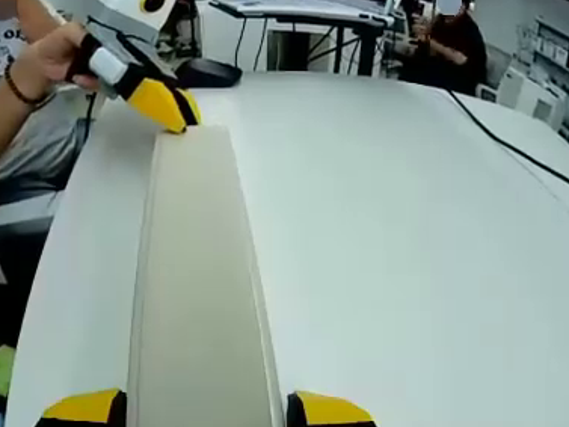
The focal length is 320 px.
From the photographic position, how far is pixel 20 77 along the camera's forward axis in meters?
0.24

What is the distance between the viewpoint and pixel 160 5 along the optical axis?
235mm

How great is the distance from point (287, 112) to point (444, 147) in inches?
7.79

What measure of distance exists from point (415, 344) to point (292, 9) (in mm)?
444

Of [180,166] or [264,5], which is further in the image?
[264,5]

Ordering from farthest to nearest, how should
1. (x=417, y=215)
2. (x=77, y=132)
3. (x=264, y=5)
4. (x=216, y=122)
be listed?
1. (x=77, y=132)
2. (x=264, y=5)
3. (x=216, y=122)
4. (x=417, y=215)

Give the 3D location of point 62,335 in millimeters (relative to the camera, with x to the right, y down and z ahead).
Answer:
(-113, 63, 127)

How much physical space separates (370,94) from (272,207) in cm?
33.3

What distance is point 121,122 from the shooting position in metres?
0.32

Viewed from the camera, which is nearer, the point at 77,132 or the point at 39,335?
the point at 39,335

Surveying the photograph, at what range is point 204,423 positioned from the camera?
0.09m

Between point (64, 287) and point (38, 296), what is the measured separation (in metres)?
0.02

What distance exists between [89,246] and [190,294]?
0.10 meters

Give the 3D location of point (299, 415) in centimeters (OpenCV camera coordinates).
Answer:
(0.8, 6.5, 8.9)

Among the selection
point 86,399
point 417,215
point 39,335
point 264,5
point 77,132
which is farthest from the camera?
point 77,132

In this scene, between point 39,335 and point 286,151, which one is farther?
point 286,151

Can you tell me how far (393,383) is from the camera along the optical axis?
13.6 cm

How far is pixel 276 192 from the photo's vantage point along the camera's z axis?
0.782 ft

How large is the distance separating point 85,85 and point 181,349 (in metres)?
0.27

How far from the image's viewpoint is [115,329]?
5.38 inches

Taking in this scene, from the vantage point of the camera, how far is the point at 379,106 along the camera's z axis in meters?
0.42

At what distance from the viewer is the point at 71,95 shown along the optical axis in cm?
59.2

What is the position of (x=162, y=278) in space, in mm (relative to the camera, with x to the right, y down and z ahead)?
(-53, 28, 130)
